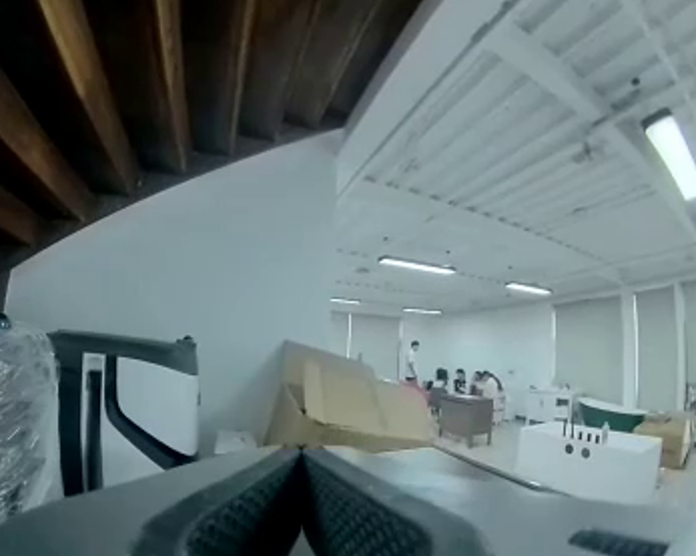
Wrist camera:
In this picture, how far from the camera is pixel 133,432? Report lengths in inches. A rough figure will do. ~27 inches
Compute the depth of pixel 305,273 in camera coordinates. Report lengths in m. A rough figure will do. ~1.58 metres
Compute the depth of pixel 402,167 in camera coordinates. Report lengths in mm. ~2357 millimetres
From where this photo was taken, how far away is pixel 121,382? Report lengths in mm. ~713 millimetres
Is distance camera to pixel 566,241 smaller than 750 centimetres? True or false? true
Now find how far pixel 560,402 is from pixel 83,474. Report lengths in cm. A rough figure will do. ~571 centimetres
